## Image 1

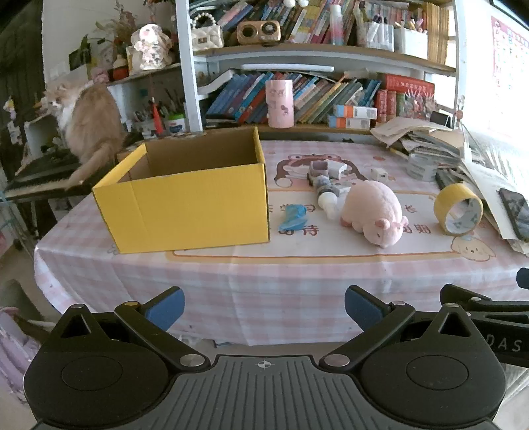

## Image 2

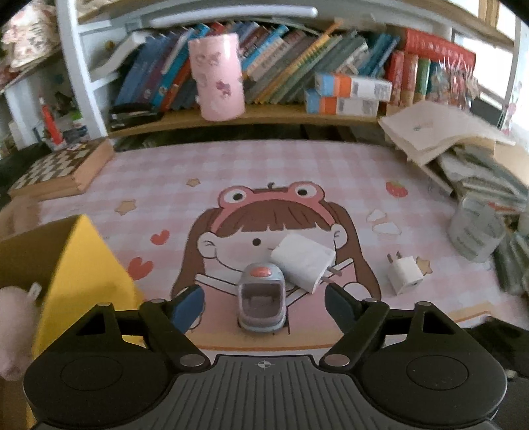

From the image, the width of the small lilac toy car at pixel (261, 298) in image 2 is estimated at 1.5in.
